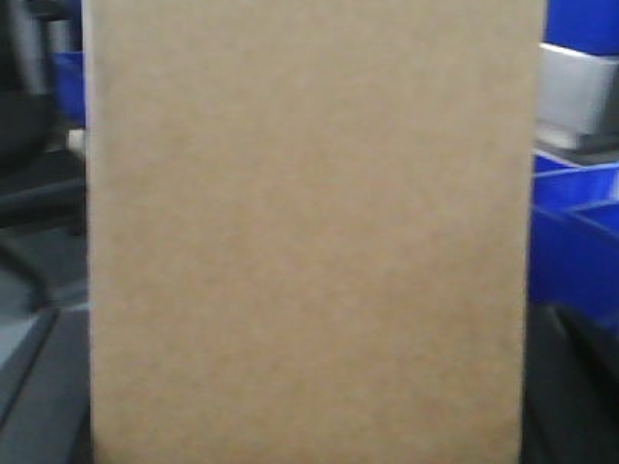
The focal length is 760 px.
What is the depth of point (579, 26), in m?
0.817
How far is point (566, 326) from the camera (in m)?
0.094
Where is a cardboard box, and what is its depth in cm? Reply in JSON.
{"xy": [310, 160], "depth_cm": 7.6}
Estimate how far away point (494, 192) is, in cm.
8.0
